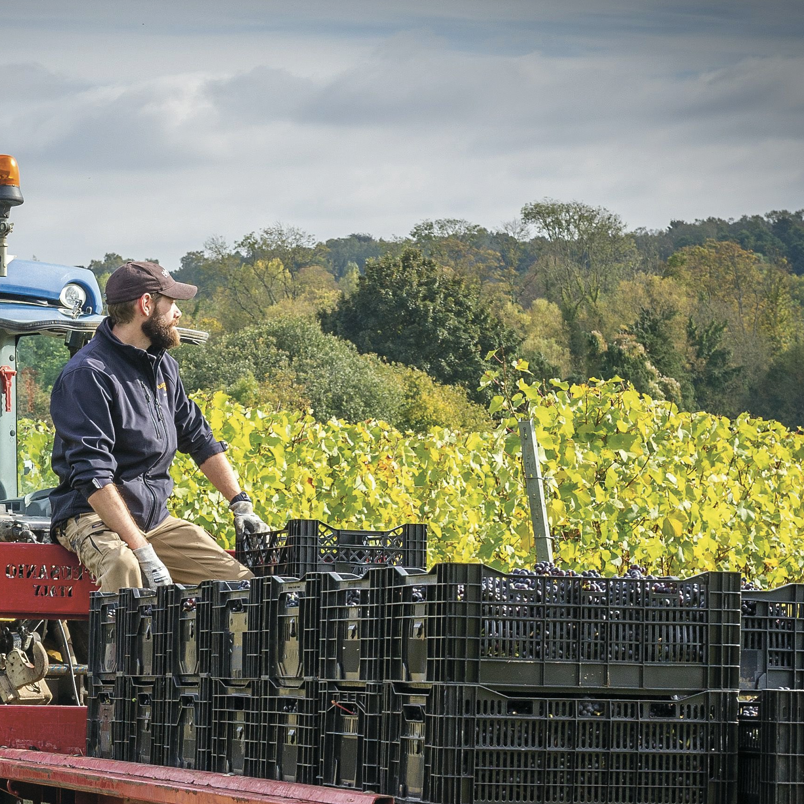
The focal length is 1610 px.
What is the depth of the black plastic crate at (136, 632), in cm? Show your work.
Opposite edges: (139, 589), (138, 675)
Real span ≈ 27.9 cm
Span in the image = √((139 - 138)² + (675 - 589)²) = 86 px
Depth = focal length × real span / span in the image = 1610 × 27.9 / 86 = 522.3 cm
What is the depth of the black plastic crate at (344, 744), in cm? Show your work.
Opposite edges: (348, 687), (348, 788)
Real span ≈ 25.3 cm
Span in the image = 788 - 687 = 101 px
Depth = focal length × real span / span in the image = 1610 × 25.3 / 101 = 403.3 cm
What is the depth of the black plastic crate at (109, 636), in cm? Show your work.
Opposite edges: (113, 592), (108, 684)
Real span ≈ 31.3 cm
Span in the image = √((113 - 108)² + (684 - 592)²) = 92 px
Depth = focal length × real span / span in the image = 1610 × 31.3 / 92 = 547.8 cm
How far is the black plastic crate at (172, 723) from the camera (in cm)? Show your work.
Opposite edges: (172, 677), (172, 766)
Real span ≈ 27.2 cm
Span in the image = 766 - 677 = 89 px
Depth = focal length × real span / span in the image = 1610 × 27.2 / 89 = 492.0 cm
